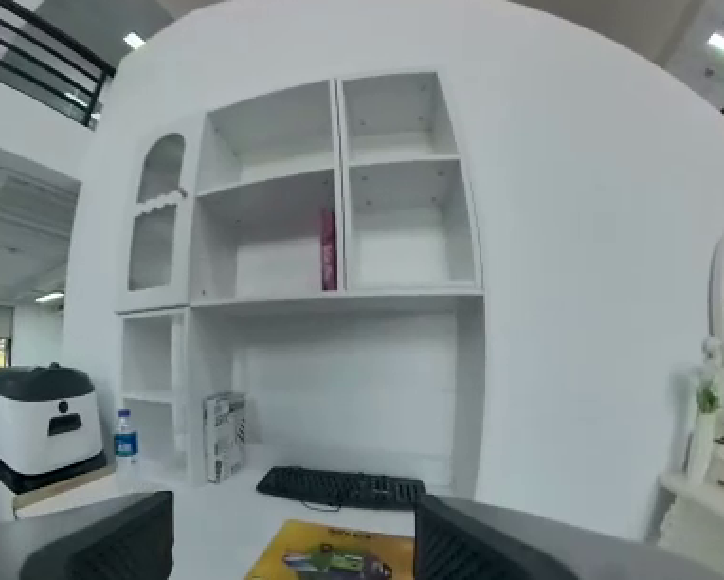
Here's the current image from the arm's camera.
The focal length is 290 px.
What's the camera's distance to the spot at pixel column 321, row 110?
34.5 in
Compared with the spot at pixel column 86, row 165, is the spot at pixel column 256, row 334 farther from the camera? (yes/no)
no
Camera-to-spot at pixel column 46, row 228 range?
74.5 in
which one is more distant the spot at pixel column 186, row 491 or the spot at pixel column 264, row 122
the spot at pixel column 264, row 122
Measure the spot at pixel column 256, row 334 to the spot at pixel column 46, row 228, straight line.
121.0 in
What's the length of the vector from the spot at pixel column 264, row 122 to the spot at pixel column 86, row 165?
67.0 in
